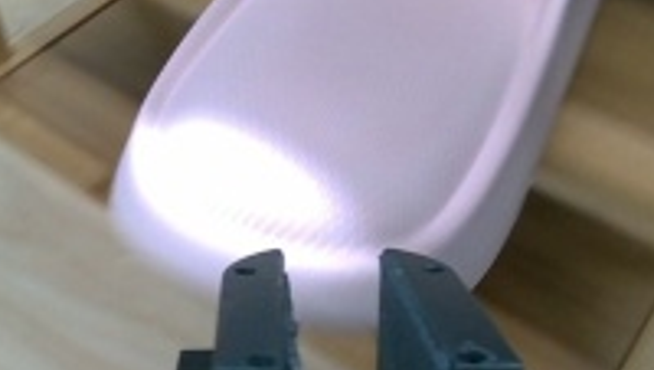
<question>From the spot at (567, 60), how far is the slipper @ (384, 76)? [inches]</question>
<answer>Approximately 2.0 in.</answer>
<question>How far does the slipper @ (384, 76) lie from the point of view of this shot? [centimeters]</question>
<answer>Approximately 20.7 cm.</answer>
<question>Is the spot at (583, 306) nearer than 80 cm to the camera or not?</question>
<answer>Yes.</answer>
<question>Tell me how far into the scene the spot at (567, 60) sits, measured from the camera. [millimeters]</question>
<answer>Approximately 209 mm.</answer>
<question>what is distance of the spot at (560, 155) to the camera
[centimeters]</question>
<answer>Approximately 19.9 cm.</answer>
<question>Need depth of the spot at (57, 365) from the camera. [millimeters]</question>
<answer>Approximately 354 mm.</answer>
